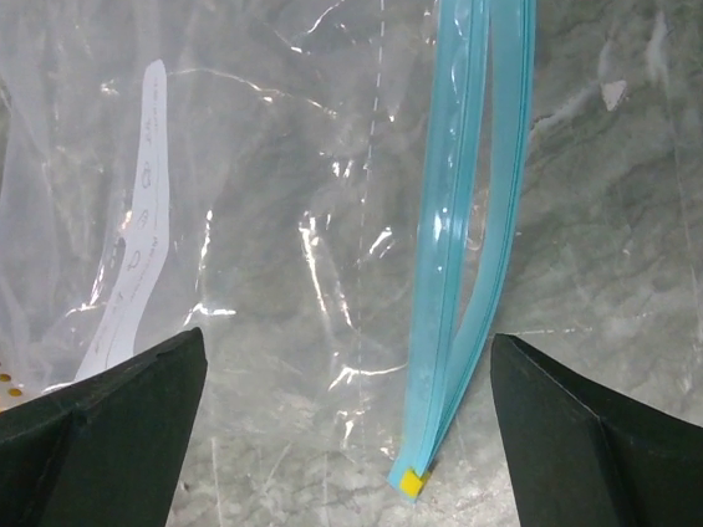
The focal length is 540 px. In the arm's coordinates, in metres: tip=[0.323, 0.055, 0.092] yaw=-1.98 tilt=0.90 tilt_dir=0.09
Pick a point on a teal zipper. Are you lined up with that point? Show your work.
Teal zipper: at (438, 379)
Spot straight below the gripper: (459, 304)
Gap right in the image ≈ -0.008 m
Gap up in the image ≈ -0.032 m
Image right, in the arm's axes = (cos(yaw), sin(yaw)) = (cos(-1.98), sin(-1.98)) = (-0.398, -0.917)
Image up, in the arm's axes = (-sin(yaw), cos(yaw)) = (0.917, -0.398)
Move = gap right × image right + gap up × image up = -0.008 × (-0.398, -0.917) + (-0.032) × (0.917, -0.398) = (-0.026, 0.020) m
Target = tip + move = (0.323, 0.055) + (-0.026, 0.020) = (0.297, 0.075) m
Length of the move = √((-0.026)² + 0.020²) = 0.033 m
Lined up (within 0.02 m)? 0.033 ≥ 0.02, so no
